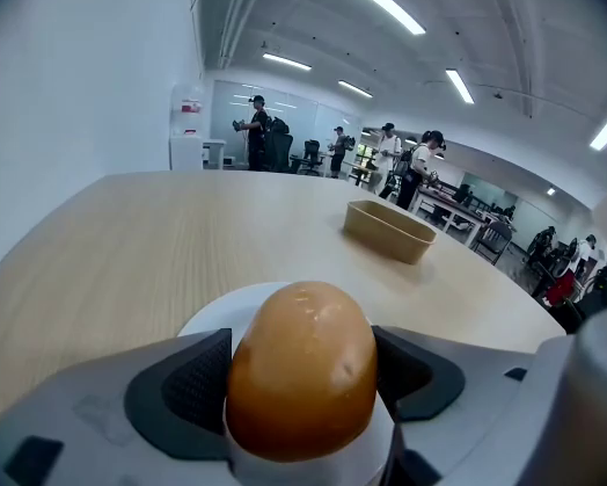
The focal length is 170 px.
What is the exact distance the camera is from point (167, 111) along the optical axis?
0.943 metres

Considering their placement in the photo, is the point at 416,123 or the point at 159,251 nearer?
the point at 159,251

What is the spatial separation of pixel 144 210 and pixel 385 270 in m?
0.378

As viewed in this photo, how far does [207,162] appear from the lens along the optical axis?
3.979m

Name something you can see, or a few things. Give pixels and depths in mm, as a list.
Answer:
- round golden-brown bun (304, 369): 66 mm
- small white plate (231, 311): 112 mm
- shallow tan tray (389, 230): 244 mm

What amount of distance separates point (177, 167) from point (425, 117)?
5.536 m

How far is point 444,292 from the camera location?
0.191 metres

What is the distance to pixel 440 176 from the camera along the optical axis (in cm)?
448.2

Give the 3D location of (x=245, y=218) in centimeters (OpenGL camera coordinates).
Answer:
(-9.1, 3.8, -26.2)

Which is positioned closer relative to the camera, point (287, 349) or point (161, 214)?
point (287, 349)

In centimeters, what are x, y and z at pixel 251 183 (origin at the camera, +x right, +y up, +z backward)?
(-14.2, 16.4, -45.7)

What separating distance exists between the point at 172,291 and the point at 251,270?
2.93 inches

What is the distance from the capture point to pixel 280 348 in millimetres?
71

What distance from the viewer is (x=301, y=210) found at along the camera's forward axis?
0.344 meters

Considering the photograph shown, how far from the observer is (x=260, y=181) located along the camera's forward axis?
1.630 feet

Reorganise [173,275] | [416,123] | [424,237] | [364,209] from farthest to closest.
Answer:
[416,123], [364,209], [424,237], [173,275]

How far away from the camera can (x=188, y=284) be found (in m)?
0.132

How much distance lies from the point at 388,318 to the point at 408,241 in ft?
0.446
